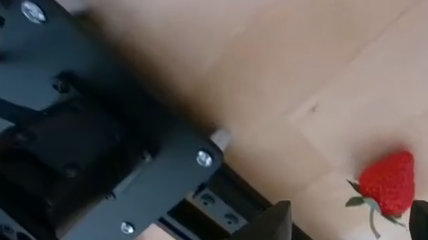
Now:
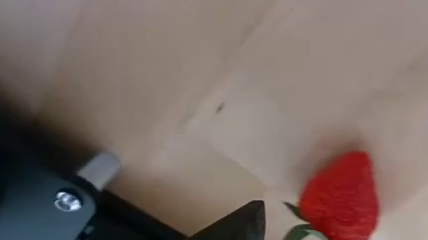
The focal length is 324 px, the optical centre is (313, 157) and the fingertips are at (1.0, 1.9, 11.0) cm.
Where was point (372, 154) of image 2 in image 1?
[415, 154]
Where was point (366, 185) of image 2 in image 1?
[408, 175]
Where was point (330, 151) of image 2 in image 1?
[385, 148]
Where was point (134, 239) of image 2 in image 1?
[229, 192]
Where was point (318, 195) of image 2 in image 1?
[375, 176]
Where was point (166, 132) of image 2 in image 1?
[270, 120]
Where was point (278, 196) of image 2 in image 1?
[340, 175]
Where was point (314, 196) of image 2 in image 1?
[372, 177]
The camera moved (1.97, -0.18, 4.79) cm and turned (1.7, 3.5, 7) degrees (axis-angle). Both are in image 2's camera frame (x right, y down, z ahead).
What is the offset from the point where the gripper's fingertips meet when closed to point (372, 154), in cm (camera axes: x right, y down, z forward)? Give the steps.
Same point in image 1: (415, 154)
Lens distortion: small
With the camera's turn undone = (415, 154) rotated by (-1.7, -3.5, -7) degrees = (393, 153)
Parallax in x = 393 − 372 = 21 px
Pixels from centre = 393 − 313 = 80 px
Depth = (focal length × move right − pixels from centre × move ahead) / parallax = (324 × 1.97 − 80 × 4.79) / 21 = (638.28 − 383.2) / 21 = 255.08 / 21 = 12.1 cm
Right of the camera = (x − centre x) × depth / focal length = (372 − 313) × 12.1 / 324 = 2.2 cm
Down from the camera = (y − centre y) × depth / focal length = (154 − 157) × 12.1 / 324 = -0.1 cm
From the fingertips = (right, down, depth) − fingertips = (2.2, -0.1, 12.1) − (1.0, 1.9, 11.0) = (1.2, -2.0, 1.1) cm
Would the fingertips close on that exact spot? no
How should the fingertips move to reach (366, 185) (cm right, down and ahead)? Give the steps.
Same point in image 1: (408, 175)
Lens distortion: small
With the camera's turn undone = (408, 175) rotated by (-1.7, -3.5, -7) degrees = (389, 174)
Parallax in x = 389 − 366 = 23 px
Pixels from centre = 389 − 313 = 76 px
Depth = (focal length × move right − pixels from centre × move ahead) / parallax = (324 × 1.97 − 76 × 4.79) / 23 = (638.28 − 364.04) / 23 = 274.24 / 23 = 11.9 cm
Right of the camera = (x − centre x) × depth / focal length = (366 − 313) × 11.9 / 324 = 1.9 cm
Down from the camera = (y − centre y) × depth / focal length = (185 − 157) × 11.9 / 324 = 1.0 cm
From the fingertips = (right, down, depth) − fingertips = (1.9, 1.0, 11.9) − (1.0, 1.9, 11.0) = (0.9, -0.9, 0.9) cm
Would the fingertips close on that exact spot? maybe
